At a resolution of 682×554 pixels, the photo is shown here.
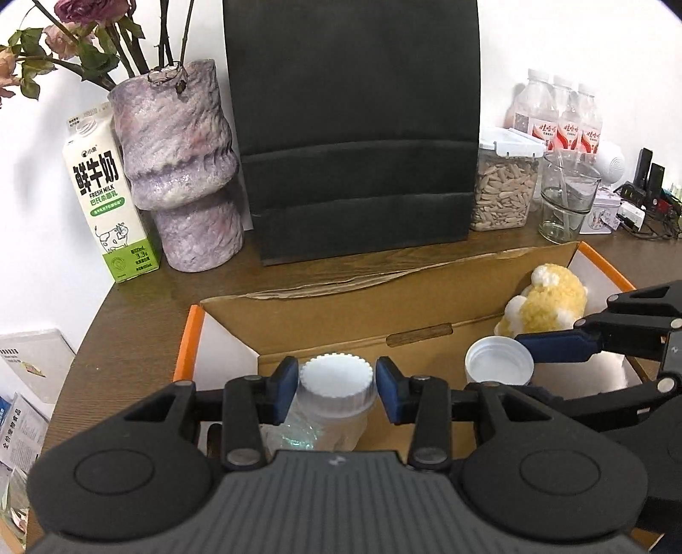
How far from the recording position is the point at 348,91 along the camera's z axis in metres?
0.268

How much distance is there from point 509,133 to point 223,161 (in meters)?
0.371

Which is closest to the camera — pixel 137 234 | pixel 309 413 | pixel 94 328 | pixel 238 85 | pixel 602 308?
pixel 309 413

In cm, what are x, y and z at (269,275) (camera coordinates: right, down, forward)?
(-7.8, -1.1, 35.3)

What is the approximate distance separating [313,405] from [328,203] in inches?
9.61

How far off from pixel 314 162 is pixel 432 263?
16.9 centimetres

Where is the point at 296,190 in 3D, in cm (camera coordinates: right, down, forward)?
(-4.3, -9.9, 32.1)

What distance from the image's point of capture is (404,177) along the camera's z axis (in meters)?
0.326

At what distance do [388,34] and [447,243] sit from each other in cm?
25.2

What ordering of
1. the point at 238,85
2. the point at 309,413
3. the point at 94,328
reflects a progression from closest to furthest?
the point at 309,413 → the point at 238,85 → the point at 94,328

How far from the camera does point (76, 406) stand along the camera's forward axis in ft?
0.698

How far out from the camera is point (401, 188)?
334mm

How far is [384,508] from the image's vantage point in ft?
0.147

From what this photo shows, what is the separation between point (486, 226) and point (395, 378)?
1.117ft

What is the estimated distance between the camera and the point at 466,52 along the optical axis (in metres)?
0.237

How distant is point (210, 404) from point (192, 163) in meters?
0.272

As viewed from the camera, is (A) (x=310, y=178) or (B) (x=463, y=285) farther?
(A) (x=310, y=178)

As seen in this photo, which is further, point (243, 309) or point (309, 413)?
point (243, 309)

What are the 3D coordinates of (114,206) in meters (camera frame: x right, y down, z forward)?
(-0.274, -0.096, 0.312)

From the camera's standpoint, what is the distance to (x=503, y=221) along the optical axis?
15.12 inches

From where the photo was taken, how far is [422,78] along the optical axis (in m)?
0.260

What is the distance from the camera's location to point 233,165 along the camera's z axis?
326 millimetres
